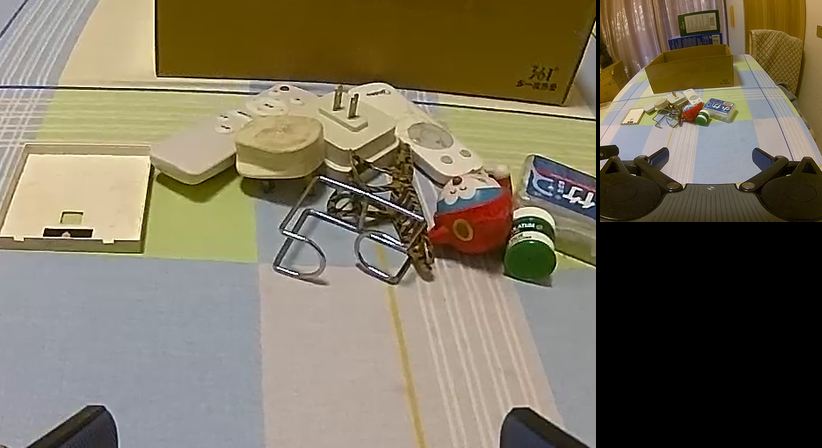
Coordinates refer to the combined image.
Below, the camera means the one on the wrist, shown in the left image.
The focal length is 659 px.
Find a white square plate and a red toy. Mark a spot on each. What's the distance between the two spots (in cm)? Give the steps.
White square plate: pixel (75, 207), depth: about 36.8 cm
Red toy: pixel (471, 217), depth: about 35.2 cm
Difference in the image plane: about 22.6 cm
Depth difference = 36.8 - 35.2 = 1.6 cm
Straight-line distance = sqrt(difference in the image plane^2 + depth difference^2) = sqrt(22.6^2 + 1.6^2) = 22.7 cm
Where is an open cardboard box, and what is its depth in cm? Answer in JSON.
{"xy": [371, 4], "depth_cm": 44.4}
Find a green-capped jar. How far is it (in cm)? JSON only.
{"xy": [530, 245], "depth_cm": 35.7}
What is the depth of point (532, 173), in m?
0.399
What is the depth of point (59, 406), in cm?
27.8
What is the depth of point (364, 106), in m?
0.431
